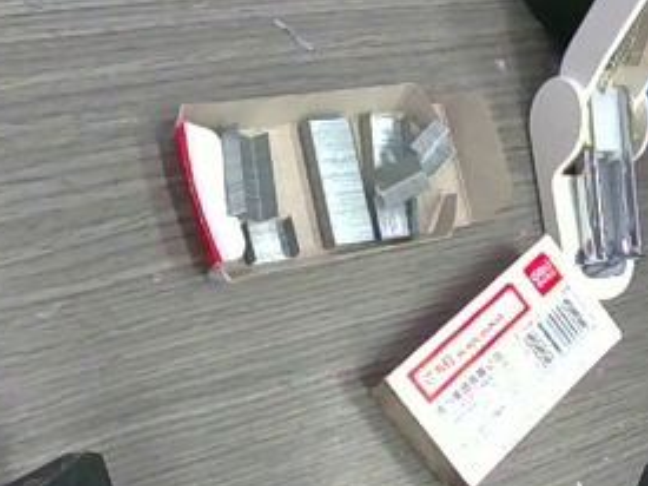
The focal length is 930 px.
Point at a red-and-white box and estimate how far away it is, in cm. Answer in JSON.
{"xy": [519, 345], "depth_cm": 25.4}
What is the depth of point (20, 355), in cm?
21.3
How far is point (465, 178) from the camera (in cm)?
25.5
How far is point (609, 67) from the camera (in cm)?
26.1
